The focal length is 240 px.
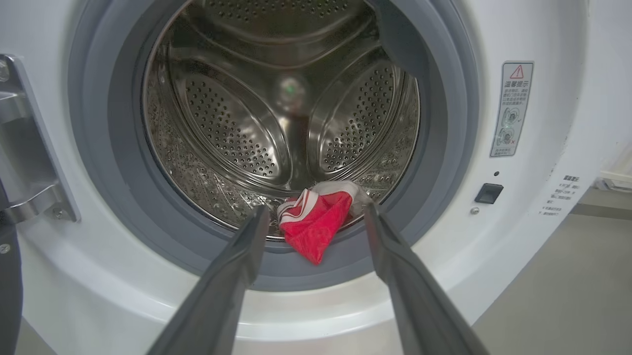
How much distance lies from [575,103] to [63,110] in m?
0.396

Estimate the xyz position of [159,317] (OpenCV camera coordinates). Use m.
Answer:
(-0.188, 0.152, 0.283)

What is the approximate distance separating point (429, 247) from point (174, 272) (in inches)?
11.54

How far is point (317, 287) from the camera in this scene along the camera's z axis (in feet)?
0.995

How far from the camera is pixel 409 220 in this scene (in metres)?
0.257

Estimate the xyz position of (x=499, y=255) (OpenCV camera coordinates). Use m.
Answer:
(0.209, 0.072, 0.269)

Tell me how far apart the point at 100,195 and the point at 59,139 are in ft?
0.178

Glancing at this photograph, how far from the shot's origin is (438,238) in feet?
0.895

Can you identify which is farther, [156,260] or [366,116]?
[366,116]

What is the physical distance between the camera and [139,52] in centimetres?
17.9

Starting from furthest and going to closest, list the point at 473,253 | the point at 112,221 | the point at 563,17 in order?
the point at 473,253 > the point at 112,221 > the point at 563,17

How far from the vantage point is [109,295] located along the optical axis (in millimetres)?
257

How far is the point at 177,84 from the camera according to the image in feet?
1.645

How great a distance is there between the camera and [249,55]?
47.0 centimetres

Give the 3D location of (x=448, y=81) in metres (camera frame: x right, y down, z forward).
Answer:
(0.101, -0.085, 0.181)

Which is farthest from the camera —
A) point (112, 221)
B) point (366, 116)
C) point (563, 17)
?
point (366, 116)

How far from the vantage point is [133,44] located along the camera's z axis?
6.44 inches

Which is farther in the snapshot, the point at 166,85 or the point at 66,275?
the point at 166,85

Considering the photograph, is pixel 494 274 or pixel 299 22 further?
pixel 299 22

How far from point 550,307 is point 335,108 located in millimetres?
931

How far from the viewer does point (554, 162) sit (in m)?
0.209

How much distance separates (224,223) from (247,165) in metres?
0.300

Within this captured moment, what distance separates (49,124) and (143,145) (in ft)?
0.253
